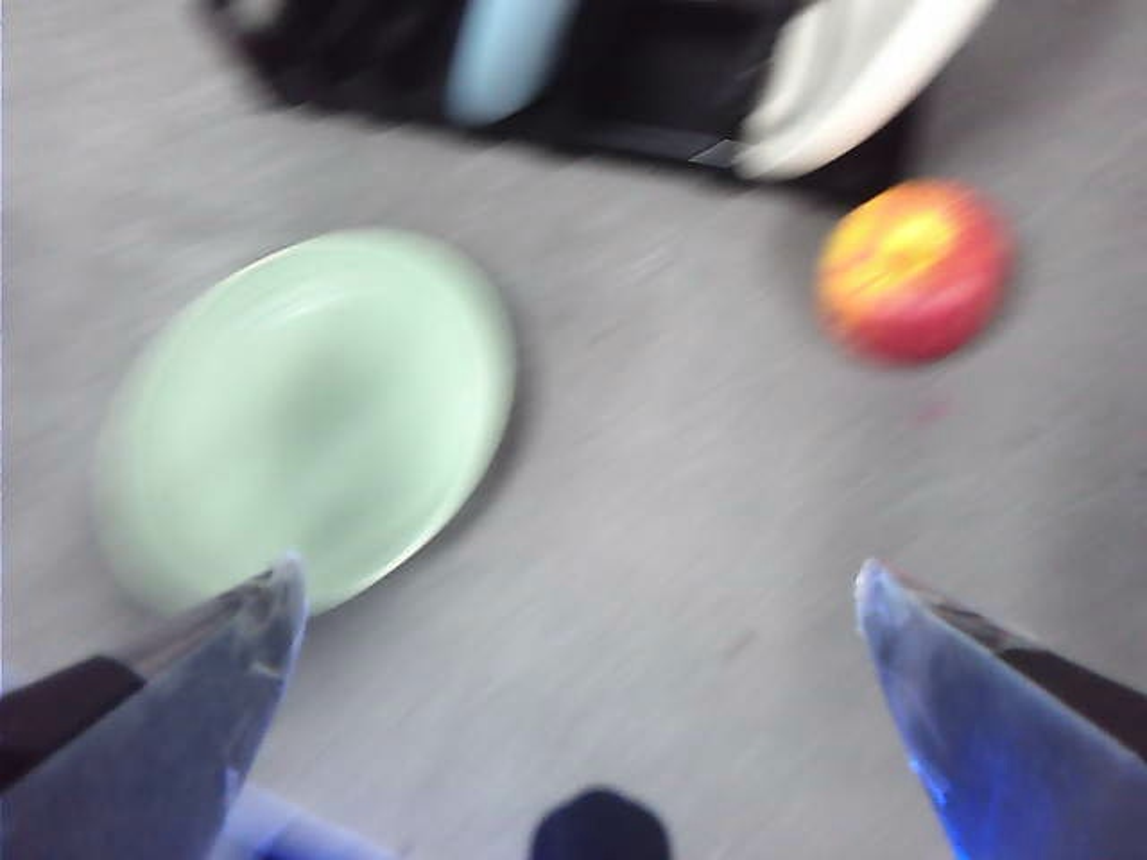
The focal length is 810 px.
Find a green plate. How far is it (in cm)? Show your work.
Position in the image: (316, 412)
Opposite edges: (115, 569), (490, 288)
Size in the image = √((490 − 115)² + (569 − 288)²) = 469 px
Physical size ≈ 24.5 cm
Distance from the camera = focal length × physical size / size in the image = 810 × 24.5 / 469 = 42.3 cm
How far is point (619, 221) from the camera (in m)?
0.458
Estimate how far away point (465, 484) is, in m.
0.400
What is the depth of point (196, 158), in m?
0.546
